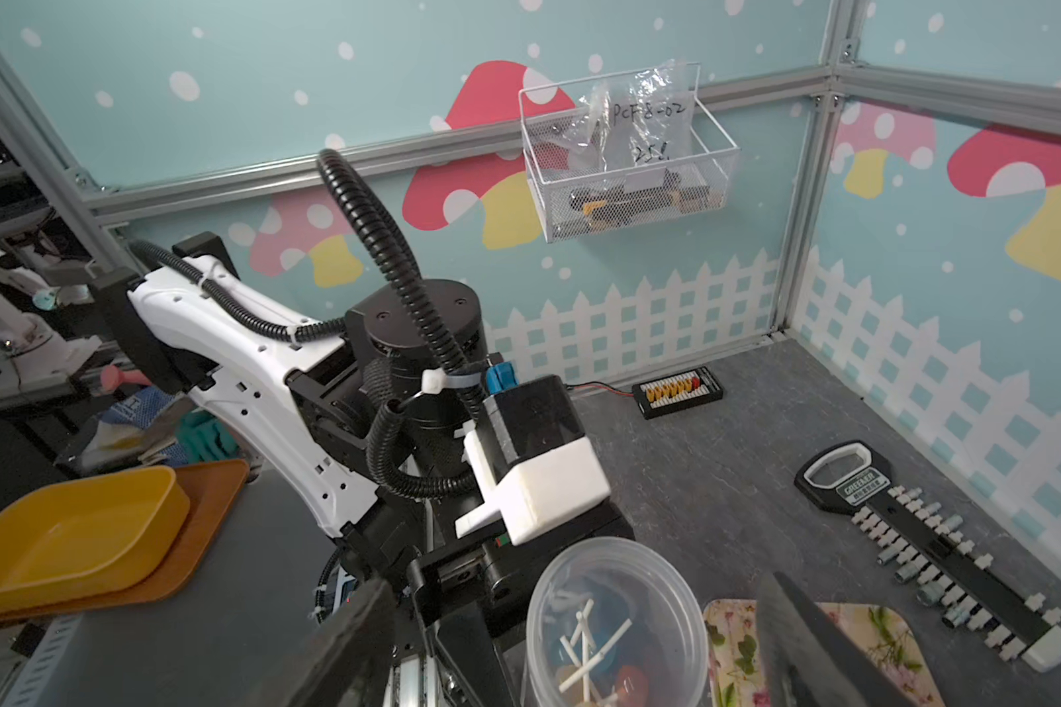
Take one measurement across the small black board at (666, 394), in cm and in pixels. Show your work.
Physical size ~ 15.2 cm
Edge pixels: (636, 403), (717, 380)
Size in the image = sqrt((717 - 636)**2 + (403 - 380)**2) = 84 px
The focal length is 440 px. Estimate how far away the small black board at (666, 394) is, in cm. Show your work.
Distance from the camera = focal length * physical size / size in the image = 440 * 15.2 / 84 = 79.6 cm
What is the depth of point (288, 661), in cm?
7.2
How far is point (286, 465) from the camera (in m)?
0.45
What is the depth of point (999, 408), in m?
0.58
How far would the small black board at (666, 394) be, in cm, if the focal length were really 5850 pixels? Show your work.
Distance from the camera = focal length * physical size / size in the image = 5850 * 15.2 / 84 = 1058.6 cm
